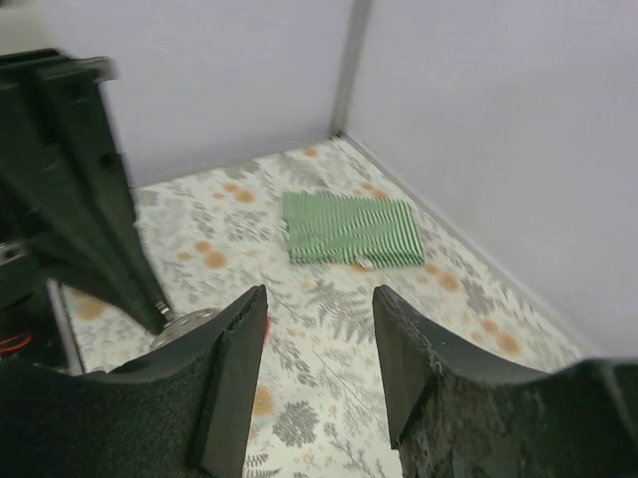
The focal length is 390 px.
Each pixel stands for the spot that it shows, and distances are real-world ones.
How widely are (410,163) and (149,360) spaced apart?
2.935 feet

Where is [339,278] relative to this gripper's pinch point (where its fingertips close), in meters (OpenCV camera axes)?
(0.031, 0.044, 0.552)

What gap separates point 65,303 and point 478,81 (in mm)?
786

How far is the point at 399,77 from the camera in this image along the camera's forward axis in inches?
33.72

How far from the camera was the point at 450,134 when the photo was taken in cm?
79.7

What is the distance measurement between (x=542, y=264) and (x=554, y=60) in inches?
13.76

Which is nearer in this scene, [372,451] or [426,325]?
[426,325]

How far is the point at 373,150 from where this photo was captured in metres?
1.00

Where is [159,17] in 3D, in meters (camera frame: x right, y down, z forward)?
(-0.279, -0.389, 0.663)

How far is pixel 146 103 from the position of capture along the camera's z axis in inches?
29.47

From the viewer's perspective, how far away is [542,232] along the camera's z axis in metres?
0.70

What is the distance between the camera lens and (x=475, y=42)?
0.69m

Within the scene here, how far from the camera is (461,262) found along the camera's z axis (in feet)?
2.56

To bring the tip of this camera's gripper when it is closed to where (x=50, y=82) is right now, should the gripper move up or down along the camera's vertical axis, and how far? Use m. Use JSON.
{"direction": "up", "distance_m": 0.084}

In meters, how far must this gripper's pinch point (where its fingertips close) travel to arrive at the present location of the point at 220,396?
0.07

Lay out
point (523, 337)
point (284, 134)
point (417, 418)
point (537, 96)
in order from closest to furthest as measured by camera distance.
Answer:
point (417, 418)
point (537, 96)
point (523, 337)
point (284, 134)

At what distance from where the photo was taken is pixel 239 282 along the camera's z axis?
2.161ft

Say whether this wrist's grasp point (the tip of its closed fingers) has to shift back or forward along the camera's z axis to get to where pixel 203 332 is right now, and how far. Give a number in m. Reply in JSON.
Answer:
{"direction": "back", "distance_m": 0.051}

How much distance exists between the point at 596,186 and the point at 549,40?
23.8 centimetres

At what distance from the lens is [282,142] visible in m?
1.01

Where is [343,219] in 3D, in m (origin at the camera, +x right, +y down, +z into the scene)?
(0.042, -0.048, 0.792)

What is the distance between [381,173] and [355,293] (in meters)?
0.38

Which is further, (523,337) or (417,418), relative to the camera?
(523,337)

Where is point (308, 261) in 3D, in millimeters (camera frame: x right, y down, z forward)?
(-25, 33, 714)

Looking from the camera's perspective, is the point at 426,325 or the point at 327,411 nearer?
the point at 426,325

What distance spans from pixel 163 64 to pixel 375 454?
0.74 meters

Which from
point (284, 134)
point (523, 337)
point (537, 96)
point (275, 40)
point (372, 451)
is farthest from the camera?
point (284, 134)
